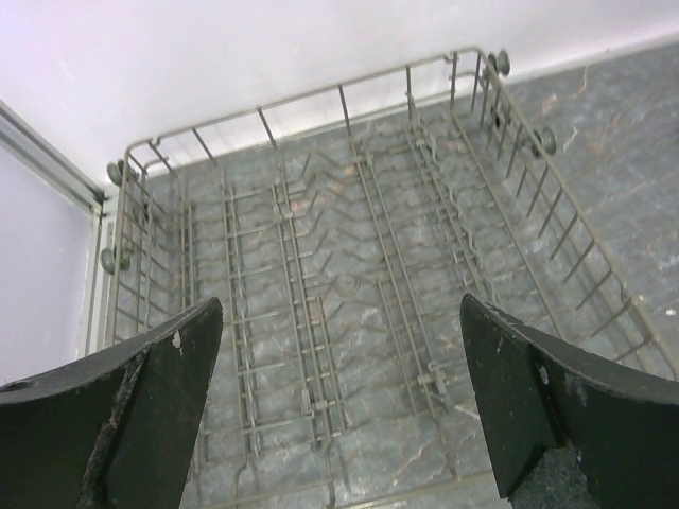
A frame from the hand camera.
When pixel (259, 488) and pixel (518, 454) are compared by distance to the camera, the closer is pixel (518, 454).
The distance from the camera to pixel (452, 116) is 55.8cm.
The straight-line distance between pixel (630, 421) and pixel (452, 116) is 55.0cm.
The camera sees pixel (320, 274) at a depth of 48.2cm.
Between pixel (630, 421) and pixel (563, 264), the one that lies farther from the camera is pixel (563, 264).
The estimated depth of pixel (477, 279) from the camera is 44.7cm.
